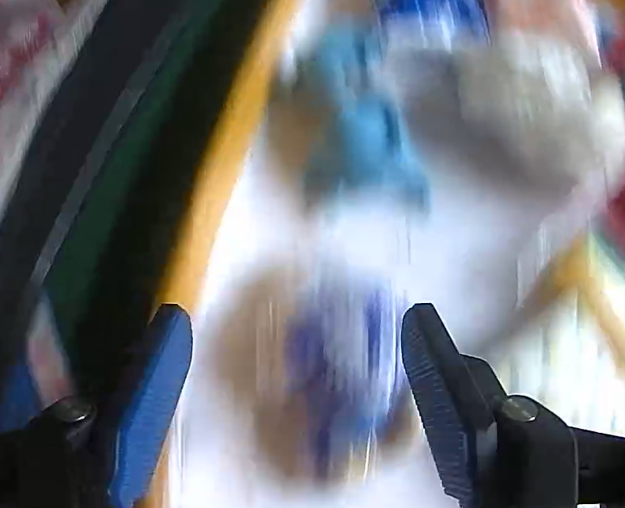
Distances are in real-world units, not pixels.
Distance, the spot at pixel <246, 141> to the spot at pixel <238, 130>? That's roughly 12 mm.
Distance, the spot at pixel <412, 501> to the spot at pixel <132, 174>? That's roughly 174 mm.
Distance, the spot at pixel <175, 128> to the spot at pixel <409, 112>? That's roughly 106 mm.
